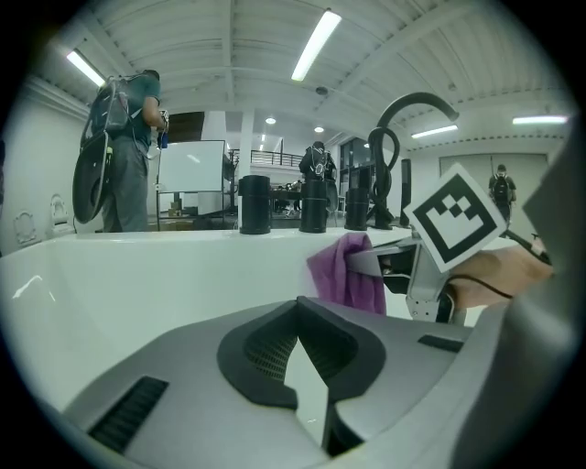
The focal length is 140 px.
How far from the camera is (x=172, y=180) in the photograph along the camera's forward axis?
70.97 inches

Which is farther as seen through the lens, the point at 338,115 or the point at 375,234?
the point at 338,115

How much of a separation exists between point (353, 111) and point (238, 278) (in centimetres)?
386.1

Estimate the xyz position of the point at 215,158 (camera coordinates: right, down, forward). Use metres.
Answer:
(-1.312, -1.217, 1.971)

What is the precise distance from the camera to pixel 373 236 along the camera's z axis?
10.43 inches

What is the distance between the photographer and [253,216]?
0.215 metres

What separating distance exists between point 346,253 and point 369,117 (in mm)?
4042

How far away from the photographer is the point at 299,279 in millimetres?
220

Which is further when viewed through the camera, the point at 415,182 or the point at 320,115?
the point at 415,182

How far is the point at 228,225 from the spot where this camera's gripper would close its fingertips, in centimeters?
259.2

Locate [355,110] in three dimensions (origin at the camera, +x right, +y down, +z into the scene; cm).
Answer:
(137.4, -273.9, 237.2)

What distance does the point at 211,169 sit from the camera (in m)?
1.992

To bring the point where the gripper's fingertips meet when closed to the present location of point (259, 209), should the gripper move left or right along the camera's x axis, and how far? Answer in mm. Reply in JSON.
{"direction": "left", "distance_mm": 64}

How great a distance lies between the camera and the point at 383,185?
0.291 metres

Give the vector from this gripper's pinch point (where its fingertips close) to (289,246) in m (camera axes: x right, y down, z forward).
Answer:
(-0.015, -0.031, 0.098)

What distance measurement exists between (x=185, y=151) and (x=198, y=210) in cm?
113.0

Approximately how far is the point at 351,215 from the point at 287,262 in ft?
0.536

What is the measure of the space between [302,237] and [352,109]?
3725mm

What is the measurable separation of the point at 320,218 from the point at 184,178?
264.3cm

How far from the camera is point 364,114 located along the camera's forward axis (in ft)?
8.134

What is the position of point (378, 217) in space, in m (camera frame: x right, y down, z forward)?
(0.206, -0.035, 0.309)

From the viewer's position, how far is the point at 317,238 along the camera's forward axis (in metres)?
0.217

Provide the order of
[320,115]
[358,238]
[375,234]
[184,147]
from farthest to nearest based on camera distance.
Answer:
[320,115] > [184,147] > [375,234] > [358,238]

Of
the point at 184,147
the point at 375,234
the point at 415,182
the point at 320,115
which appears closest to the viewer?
the point at 375,234

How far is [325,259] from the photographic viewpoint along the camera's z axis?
0.682 feet

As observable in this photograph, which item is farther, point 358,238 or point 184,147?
point 184,147
